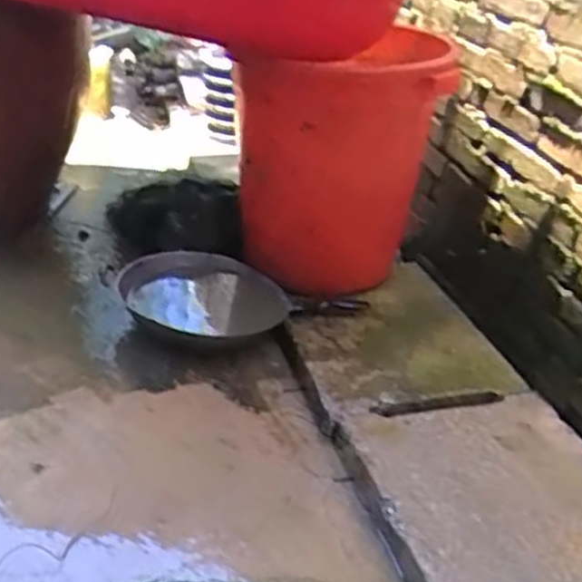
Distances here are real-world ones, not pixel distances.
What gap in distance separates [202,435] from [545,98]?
829 millimetres

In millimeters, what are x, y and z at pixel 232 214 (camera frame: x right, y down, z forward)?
(-134, -172, 1630)

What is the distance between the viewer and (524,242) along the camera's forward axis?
1.353 metres

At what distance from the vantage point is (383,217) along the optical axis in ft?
4.846

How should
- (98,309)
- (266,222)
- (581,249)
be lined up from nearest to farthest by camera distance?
(581,249), (98,309), (266,222)

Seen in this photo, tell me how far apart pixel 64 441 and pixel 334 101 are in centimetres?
77.0

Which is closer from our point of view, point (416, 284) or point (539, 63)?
point (539, 63)

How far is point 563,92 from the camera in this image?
4.096ft

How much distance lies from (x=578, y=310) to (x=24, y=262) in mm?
1150

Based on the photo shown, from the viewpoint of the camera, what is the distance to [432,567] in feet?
3.168

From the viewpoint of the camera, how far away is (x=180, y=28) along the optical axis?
1239 millimetres

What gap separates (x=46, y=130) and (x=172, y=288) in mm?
1016

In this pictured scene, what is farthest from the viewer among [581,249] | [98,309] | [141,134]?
[141,134]

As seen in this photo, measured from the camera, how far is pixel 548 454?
1.163 m

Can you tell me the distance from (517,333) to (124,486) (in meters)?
0.796

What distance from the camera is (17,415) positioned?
1139 millimetres

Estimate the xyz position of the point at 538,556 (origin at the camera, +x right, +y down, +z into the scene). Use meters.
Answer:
(0.346, 0.372, 1.003)

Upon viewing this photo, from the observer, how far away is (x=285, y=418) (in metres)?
1.274

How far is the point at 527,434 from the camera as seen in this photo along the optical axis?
3.921 feet

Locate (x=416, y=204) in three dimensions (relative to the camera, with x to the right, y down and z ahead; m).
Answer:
(0.291, -0.200, 1.723)

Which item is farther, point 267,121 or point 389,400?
point 267,121

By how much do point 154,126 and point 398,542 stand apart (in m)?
1.769

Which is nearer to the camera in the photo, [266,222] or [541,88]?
[541,88]
